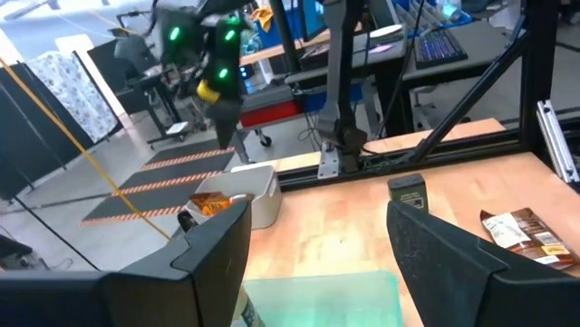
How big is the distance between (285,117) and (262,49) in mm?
550

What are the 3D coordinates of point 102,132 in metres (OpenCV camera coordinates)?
(-3.145, -0.567, 4.837)

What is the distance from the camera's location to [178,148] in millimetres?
3944

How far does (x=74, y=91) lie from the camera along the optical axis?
449.4cm

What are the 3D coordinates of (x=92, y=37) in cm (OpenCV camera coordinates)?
(-306.6, -197.5, 446.8)

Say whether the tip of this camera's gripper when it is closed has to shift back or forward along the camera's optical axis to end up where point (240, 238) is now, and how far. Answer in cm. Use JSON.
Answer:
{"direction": "back", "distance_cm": 2.0}

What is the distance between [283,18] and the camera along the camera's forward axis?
3.460ft

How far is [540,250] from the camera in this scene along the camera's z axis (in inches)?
15.40

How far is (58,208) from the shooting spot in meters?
3.376

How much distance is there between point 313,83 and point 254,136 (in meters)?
2.273

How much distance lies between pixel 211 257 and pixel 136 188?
356.5cm

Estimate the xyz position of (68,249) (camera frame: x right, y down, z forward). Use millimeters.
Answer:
(-1930, 714, 2505)

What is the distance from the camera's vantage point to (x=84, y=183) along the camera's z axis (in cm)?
387.1

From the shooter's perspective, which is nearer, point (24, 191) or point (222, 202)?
point (222, 202)

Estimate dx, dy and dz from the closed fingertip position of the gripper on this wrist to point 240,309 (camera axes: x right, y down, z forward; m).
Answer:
(-0.073, 0.156, 0.248)

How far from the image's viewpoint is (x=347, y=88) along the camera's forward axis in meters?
0.626

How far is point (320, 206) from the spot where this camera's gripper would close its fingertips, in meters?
0.538

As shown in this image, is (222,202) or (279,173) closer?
(222,202)

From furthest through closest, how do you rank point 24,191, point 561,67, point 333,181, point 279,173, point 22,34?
point 22,34 > point 24,191 > point 561,67 > point 279,173 > point 333,181

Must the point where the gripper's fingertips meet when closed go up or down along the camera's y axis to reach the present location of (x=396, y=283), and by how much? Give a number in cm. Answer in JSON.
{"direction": "down", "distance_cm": 12.7}

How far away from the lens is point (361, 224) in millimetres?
556

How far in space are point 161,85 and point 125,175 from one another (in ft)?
4.162

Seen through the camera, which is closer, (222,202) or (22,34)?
(222,202)

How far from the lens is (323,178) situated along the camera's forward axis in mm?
700

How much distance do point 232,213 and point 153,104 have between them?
4.435 m

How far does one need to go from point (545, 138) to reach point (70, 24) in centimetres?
572.8

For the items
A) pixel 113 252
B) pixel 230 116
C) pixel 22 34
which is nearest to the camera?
pixel 230 116
